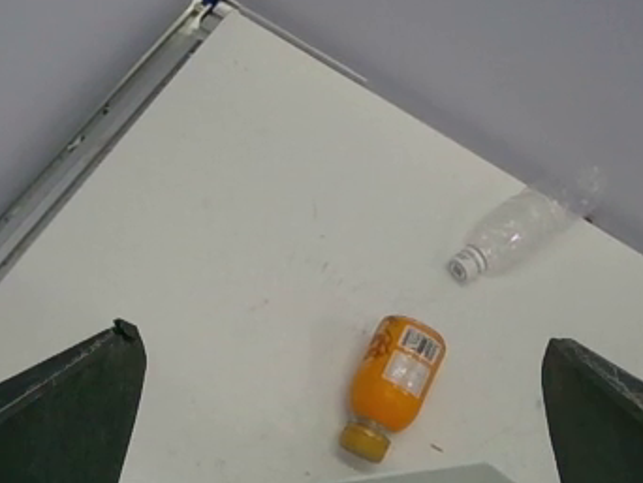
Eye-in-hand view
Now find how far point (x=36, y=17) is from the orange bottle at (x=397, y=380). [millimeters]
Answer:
about 383 mm
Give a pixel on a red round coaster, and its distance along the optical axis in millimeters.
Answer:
no red round coaster visible
